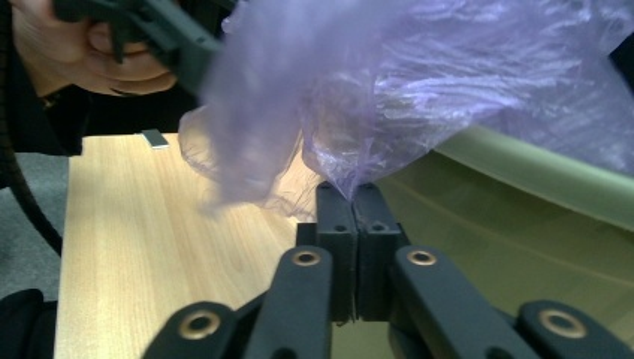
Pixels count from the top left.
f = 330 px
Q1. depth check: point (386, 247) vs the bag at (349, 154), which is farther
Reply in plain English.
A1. The bag at (349, 154), I'd say.

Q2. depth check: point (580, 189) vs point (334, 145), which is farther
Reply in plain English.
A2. Point (334, 145), I'd say.

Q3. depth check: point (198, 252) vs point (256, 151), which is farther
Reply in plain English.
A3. Point (198, 252), I'd say.

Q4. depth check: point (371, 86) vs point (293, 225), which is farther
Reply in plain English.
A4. Point (293, 225), I'd say.

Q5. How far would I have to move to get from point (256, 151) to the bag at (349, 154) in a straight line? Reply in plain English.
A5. 3.4 centimeters or so.

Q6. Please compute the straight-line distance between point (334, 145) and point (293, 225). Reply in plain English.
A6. Around 24.9 centimeters.

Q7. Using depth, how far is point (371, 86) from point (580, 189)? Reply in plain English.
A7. My estimate is 5.8 centimeters.

